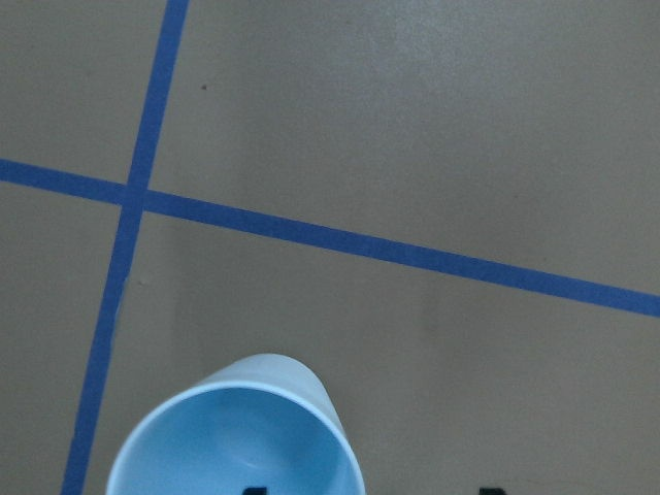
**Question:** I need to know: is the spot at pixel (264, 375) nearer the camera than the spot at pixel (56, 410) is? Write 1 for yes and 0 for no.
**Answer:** 1

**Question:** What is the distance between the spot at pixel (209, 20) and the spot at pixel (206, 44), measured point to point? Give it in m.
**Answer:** 0.012 metres

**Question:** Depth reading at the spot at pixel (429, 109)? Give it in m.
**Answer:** 0.223 metres

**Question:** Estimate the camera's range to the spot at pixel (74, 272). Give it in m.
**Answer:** 0.222 metres

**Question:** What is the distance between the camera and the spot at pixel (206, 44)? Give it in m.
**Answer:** 0.222 metres

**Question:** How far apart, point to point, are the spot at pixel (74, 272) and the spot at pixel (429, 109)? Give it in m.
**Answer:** 0.183 metres

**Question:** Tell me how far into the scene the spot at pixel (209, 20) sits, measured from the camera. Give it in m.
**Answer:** 0.222 metres

